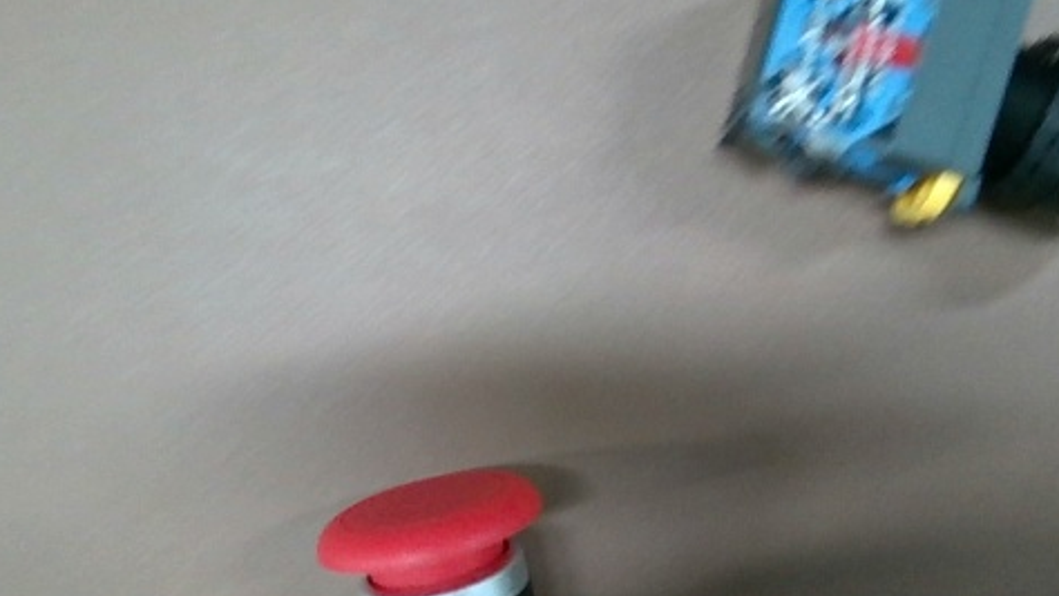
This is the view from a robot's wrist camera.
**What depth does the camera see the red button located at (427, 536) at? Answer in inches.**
5.5 in

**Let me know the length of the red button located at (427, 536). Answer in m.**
0.037 m

